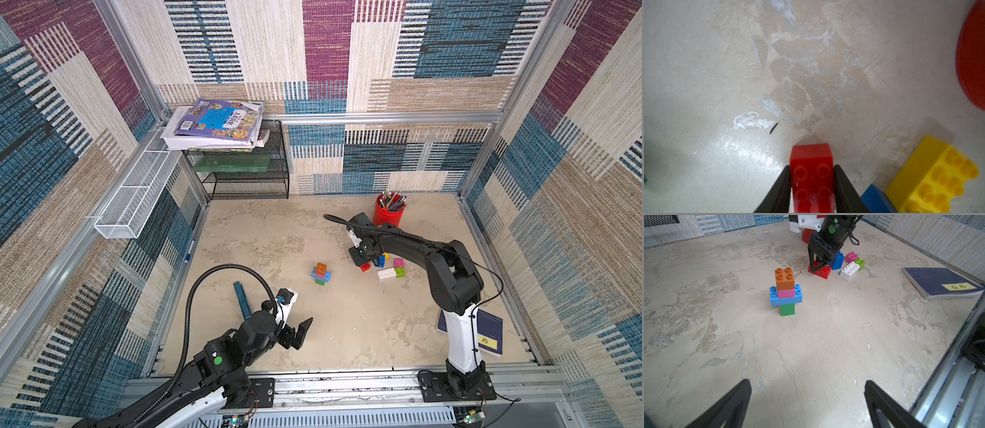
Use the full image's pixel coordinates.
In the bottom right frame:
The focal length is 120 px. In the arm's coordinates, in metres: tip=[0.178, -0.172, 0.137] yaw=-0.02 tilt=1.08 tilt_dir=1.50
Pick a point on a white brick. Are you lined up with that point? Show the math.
White brick: pixel (849, 270)
Spot straight below the gripper: (803, 397)
Offset right in the picture ≈ 0.129 m
Offset up in the picture ≈ 0.301 m
Picture right, in the arm's axes = (cos(yaw), sin(yaw)) = (cos(-0.02), sin(-0.02)) = (1.000, -0.020)
Picture up, in the arm's axes = (-sin(yaw), cos(yaw)) = (0.020, 1.000)
Move = offset right × picture right + offset up × picture up = 0.129 × (1.000, -0.020) + 0.301 × (0.020, 1.000) = (0.135, 0.298) m
New position = tip + move = (0.178, -0.172) + (0.135, 0.298) = (0.313, 0.126) m
Length of the move = √(0.135² + 0.298²) = 0.327 m
Lined up (within 0.02 m)? 0.327 ≥ 0.02, so no
